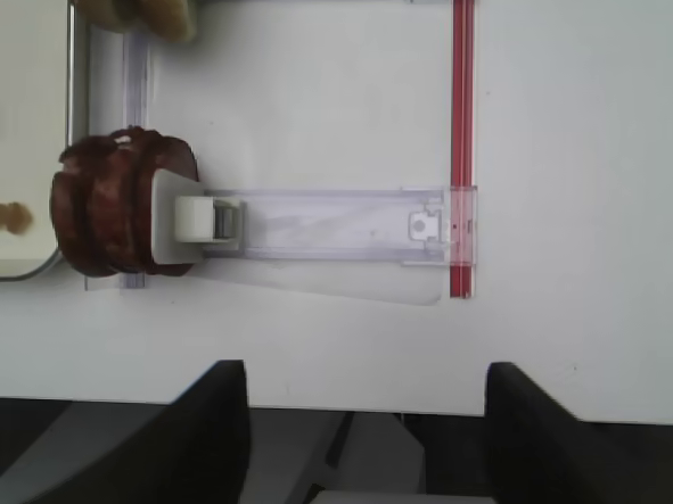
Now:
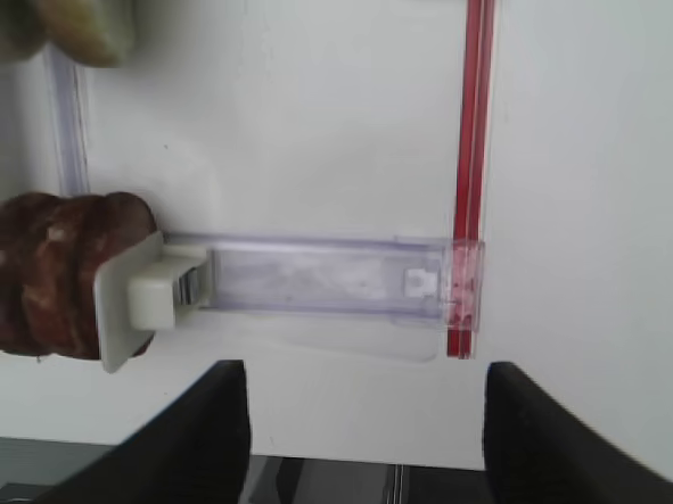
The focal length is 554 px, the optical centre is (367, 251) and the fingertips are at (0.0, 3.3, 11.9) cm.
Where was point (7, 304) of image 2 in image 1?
[74, 204]
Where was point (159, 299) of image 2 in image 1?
[202, 211]
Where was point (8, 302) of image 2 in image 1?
[76, 202]
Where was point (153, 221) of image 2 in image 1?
[197, 172]
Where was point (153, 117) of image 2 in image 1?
[204, 97]
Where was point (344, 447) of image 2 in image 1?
[355, 396]
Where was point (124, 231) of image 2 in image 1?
[176, 162]
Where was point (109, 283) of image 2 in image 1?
[162, 193]
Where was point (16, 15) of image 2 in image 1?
out of view
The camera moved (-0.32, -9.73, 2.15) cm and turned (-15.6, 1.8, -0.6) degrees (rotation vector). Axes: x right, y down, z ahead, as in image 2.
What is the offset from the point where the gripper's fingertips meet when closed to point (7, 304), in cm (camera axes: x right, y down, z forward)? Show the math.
Same point in image 1: (74, 204)
Lens distortion: small
Corrected for the turn = (74, 204) rotated by (15.6, -1.8, 0.6) degrees = (33, 38)
Shift in y = 38 − 304 = -266 px
Pixels from centre = 38 − 251 = -213 px
Depth = (focal length × move down − pixels from centre × move ahead) / shift = (554 × (-9.73) − (-213) × 2.15) / (-266) = (-5390.42 − (-457.95)) / (-266) = -4932.47 / (-266) = 18.5 cm
Right of the camera = (x − centre x) × depth / focal length = (7 − 367) × 18.5 / 554 = -12.0 cm
Down from the camera = (y − centre y) × depth / focal length = (304 − 251) × 18.5 / 554 = 1.8 cm
From the fingertips = (right, down, depth) − fingertips = (-12.0, 1.8, 18.5) − (0.0, 3.3, 11.9) = (-12.0, -1.5, 6.6) cm
Between the fingers? no
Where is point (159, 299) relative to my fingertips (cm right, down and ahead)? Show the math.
Same point in image 1: (202, 211)
Lens distortion: small
Corrected for the turn = (202, 211) rotated by (15.6, -1.8, 0.6) degrees = (173, 49)
Shift in y = 49 − 299 = -250 px
Pixels from centre = 49 − 251 = -202 px
Depth = (focal length × move down − pixels from centre × move ahead) / shift = (554 × (-9.73) − (-202) × 2.15) / (-250) = (-5390.42 − (-434.3)) / (-250) = -4956.12 / (-250) = 19.8 cm
Right of the camera = (x − centre x) × depth / focal length = (159 − 367) × 19.8 / 554 = -7.4 cm
Down from the camera = (y − centre y) × depth / focal length = (299 − 251) × 19.8 / 554 = 1.7 cm
From the fingertips = (right, down, depth) − fingertips = (-7.4, 1.7, 19.8) − (0.0, 3.3, 11.9) = (-7.4, -1.6, 7.9) cm
Between the fingers? no
